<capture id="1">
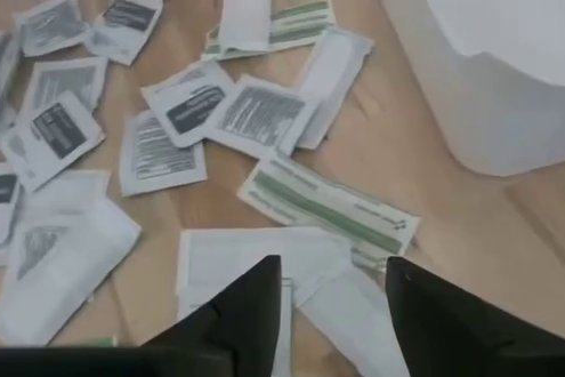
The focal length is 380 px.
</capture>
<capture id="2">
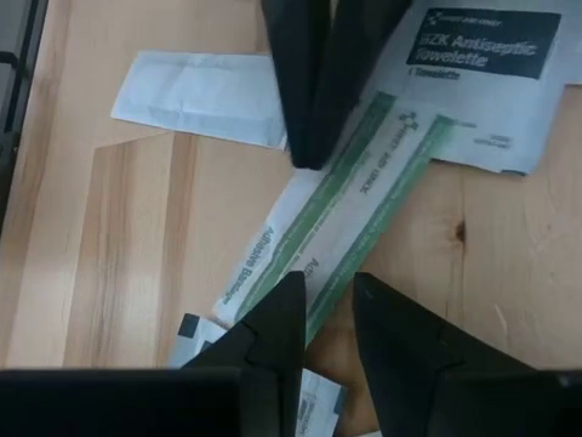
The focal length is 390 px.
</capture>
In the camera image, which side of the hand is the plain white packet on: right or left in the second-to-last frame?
left
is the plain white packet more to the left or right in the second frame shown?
left
